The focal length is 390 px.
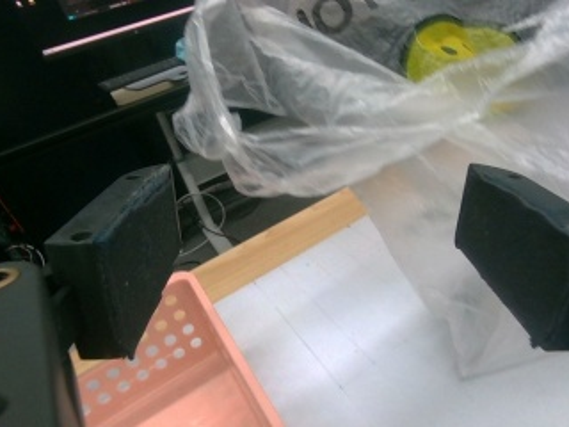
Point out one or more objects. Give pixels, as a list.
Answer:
- plastic bag (384,98)

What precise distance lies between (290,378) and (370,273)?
12.2 cm

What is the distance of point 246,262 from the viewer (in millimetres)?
445

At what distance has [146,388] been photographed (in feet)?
0.97

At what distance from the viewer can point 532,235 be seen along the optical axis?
3.13 inches

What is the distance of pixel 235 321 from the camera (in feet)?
1.14

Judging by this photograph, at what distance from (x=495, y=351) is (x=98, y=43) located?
4.812ft

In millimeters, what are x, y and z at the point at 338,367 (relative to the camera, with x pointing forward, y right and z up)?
(283, 40, -113)

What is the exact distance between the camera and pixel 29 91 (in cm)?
148.5

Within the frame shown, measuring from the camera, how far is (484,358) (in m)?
0.24

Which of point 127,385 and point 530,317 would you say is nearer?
point 530,317

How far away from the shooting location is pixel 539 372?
0.784ft

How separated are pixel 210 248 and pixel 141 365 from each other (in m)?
1.38

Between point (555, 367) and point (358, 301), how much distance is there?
0.14 meters

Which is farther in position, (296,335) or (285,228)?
(285,228)

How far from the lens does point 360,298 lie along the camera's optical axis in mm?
334

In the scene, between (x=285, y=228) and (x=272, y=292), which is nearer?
(x=272, y=292)

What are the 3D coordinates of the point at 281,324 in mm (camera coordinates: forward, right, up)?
(332, -2, -95)
